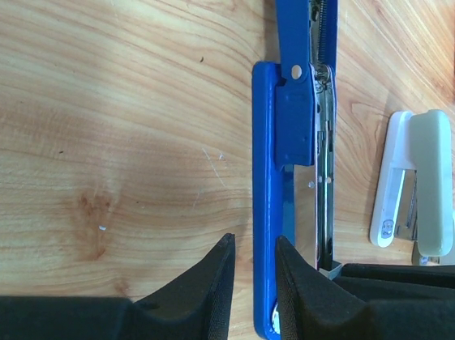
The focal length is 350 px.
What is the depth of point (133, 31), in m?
0.12
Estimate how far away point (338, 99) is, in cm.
21.7
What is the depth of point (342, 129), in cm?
22.6
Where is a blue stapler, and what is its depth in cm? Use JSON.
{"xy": [293, 84], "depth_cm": 15.7}
